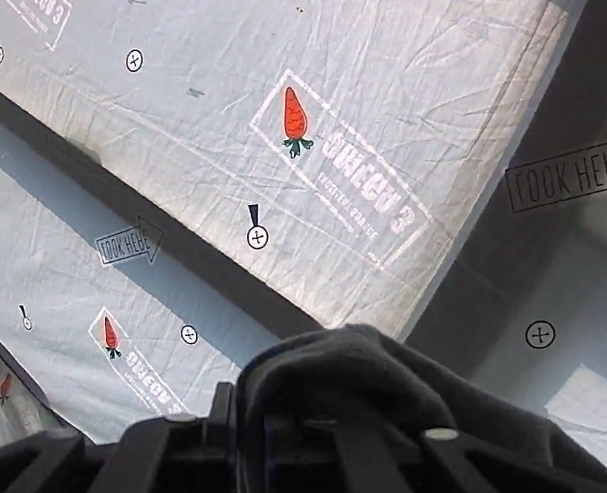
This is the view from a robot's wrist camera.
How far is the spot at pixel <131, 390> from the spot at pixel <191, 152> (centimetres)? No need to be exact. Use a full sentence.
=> The distance of the spot at pixel <131, 390> from the spot at pixel <191, 152> is about 41 centimetres.
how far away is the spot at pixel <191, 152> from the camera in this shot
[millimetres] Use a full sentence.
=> From the lens, the spot at pixel <191, 152> is about 689 millimetres away.
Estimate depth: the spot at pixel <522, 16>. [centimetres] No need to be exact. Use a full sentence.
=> Seen from the camera, the spot at pixel <522, 16> lies at a depth of 46 centimetres.
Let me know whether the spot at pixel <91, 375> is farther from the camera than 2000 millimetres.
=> no
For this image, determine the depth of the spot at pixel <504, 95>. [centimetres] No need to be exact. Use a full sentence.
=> From the lens, the spot at pixel <504, 95> is about 49 centimetres away.
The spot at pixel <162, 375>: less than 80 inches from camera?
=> yes
